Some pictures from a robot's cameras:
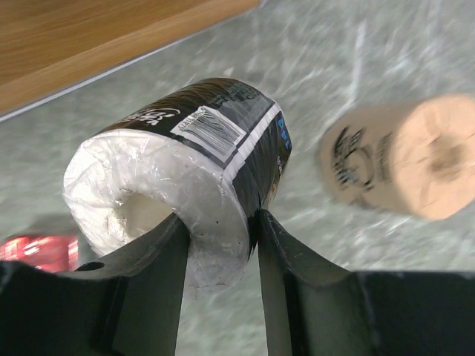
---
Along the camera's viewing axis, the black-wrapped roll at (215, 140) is 12.1 cm out.
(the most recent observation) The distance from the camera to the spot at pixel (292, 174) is 32.4 cm.
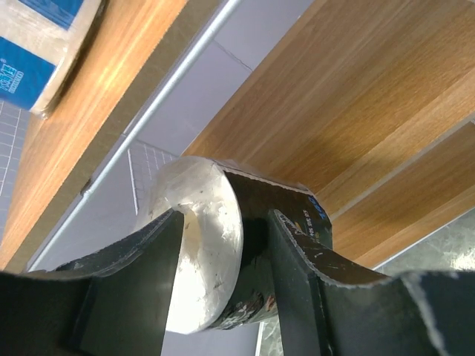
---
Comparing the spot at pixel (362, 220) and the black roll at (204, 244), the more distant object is the spot at pixel (362, 220).
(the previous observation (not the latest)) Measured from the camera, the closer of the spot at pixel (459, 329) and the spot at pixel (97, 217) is the spot at pixel (459, 329).
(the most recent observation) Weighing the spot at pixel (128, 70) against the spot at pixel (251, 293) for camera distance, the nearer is the spot at pixel (128, 70).
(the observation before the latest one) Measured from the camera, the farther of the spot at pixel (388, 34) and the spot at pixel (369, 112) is the spot at pixel (388, 34).
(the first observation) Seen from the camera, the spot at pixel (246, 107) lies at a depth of 15.2 cm.
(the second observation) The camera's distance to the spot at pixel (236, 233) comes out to 12.6 cm.
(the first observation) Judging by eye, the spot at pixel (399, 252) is 36.2 cm from the camera.
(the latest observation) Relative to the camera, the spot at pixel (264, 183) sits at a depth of 15.5 cm.
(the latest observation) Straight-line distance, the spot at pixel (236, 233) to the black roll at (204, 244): 1.9 cm.
